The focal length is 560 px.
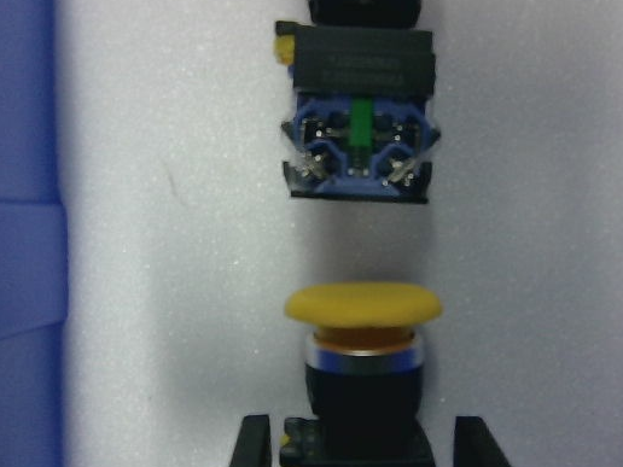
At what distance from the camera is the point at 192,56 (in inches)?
6.28

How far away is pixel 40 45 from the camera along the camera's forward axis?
154 mm

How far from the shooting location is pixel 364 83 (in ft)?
0.416

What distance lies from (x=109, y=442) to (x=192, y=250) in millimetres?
60

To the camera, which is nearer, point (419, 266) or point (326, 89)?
point (326, 89)

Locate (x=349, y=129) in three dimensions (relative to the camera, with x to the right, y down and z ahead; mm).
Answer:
(9, -24, 129)

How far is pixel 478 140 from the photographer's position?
0.157 m

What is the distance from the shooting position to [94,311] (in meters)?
0.161

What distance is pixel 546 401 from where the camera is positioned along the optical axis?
0.156 m

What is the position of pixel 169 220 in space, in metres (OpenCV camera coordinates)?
(-0.040, -0.004, 0.160)

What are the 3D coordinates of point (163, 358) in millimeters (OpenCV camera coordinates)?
(-42, 36, 160)

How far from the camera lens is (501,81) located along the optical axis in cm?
15.6

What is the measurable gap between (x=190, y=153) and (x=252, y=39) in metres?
0.037

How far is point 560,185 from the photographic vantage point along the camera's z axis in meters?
0.156

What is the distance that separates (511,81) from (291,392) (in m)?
0.108

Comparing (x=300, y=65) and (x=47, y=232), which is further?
(x=47, y=232)

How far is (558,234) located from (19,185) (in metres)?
0.144

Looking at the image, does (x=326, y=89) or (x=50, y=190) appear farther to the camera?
(x=50, y=190)

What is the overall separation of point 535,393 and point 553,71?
0.091m

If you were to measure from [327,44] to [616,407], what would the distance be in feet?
0.416

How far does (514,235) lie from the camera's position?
6.17 inches
